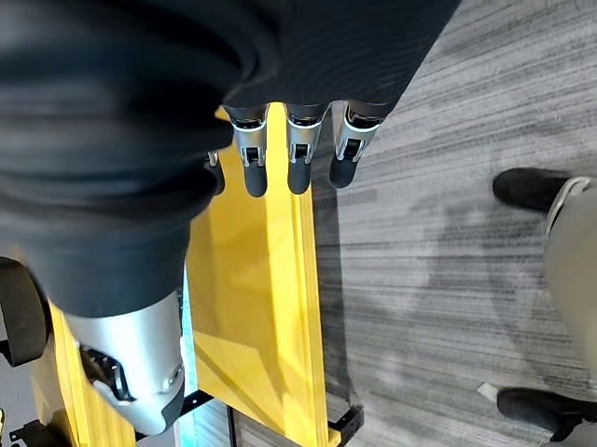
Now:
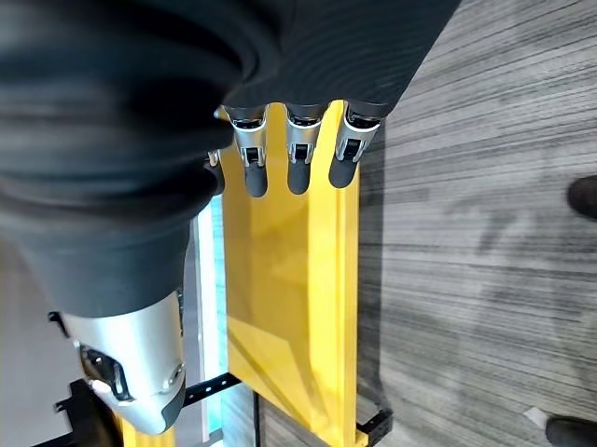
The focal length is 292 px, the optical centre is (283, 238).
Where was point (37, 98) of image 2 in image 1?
on the gripper
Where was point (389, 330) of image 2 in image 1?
[353, 326]
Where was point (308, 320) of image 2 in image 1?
[274, 325]
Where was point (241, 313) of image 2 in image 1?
[208, 327]
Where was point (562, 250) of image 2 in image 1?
[493, 237]
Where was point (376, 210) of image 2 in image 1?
[330, 213]
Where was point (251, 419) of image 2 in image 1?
[227, 436]
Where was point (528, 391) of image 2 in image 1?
[478, 369]
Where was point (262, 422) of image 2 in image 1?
[239, 438]
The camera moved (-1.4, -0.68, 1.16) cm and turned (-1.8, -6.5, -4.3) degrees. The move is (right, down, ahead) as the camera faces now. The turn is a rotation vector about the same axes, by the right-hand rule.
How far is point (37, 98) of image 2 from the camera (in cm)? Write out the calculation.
In image 1: it moves with the camera, so can't triangulate
Estimated depth ≈ 4.1 cm
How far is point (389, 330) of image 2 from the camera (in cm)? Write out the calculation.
In image 1: (353, 326)
Lens distortion: small
Corrected for the turn = (353, 326) rotated by (1.8, 6.5, 4.3) degrees = (382, 325)
Shift in x = 382 − 389 = -7 px, too small to triangulate
Estimated depth ≈ 65.9 cm
